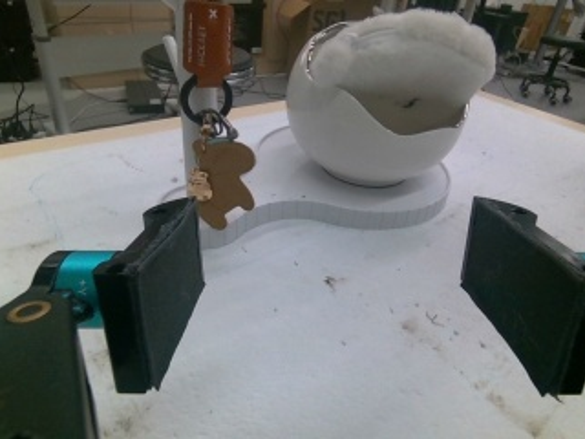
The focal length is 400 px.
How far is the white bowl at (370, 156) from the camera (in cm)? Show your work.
Actual size ≈ 12.1 cm
Opposite edges: (293, 68), (434, 164)
Size in the image = √((434 − 293)² + (164 − 68)²) = 171 px
Distance = focal length × actual size ÷ size in the image = 400 × 12.1 ÷ 171 = 28.3 cm
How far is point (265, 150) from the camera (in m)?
0.347
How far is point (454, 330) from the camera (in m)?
0.215
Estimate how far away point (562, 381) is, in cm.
7.4
